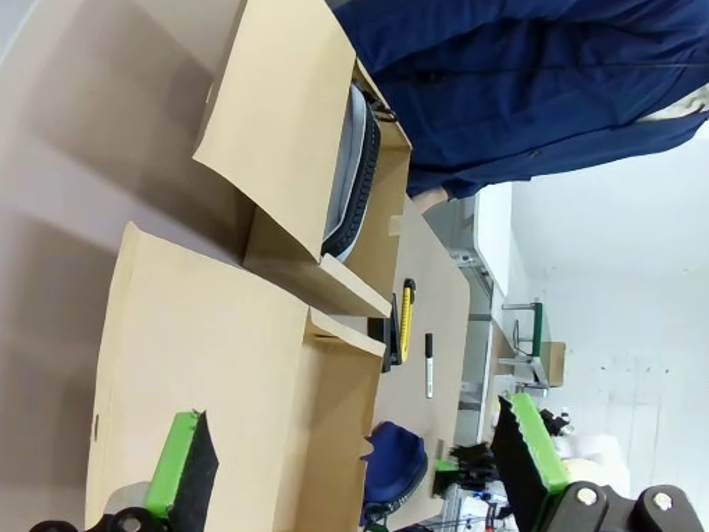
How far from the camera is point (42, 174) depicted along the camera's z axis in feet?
0.935

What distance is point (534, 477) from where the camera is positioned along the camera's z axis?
0.105 metres

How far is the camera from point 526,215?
3285 millimetres

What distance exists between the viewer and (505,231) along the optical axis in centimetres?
193.4

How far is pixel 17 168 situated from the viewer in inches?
10.53

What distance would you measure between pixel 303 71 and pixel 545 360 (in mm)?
2361

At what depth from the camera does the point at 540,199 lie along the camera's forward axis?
3113 millimetres

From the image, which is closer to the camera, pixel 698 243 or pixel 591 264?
pixel 698 243

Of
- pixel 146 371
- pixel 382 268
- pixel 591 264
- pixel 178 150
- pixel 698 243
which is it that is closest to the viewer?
pixel 146 371

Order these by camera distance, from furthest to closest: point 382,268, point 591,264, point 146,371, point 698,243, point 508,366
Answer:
point 591,264, point 698,243, point 508,366, point 382,268, point 146,371

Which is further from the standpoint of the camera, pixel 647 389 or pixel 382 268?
pixel 647 389

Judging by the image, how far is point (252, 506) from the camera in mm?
350

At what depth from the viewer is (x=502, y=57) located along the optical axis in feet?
2.312

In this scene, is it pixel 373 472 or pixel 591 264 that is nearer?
pixel 373 472

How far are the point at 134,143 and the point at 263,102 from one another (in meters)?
0.107

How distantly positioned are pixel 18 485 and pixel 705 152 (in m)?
3.238

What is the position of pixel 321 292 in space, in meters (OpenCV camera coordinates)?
(-0.034, 0.028, 0.527)

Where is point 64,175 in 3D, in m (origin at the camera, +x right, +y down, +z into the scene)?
(-0.197, -0.064, 0.302)

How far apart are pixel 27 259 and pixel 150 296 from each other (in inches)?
3.74

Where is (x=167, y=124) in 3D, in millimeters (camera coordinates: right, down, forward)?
(-153, -119, 387)

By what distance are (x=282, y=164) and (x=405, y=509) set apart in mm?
766

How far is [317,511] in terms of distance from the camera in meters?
0.546

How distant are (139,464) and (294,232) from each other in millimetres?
215
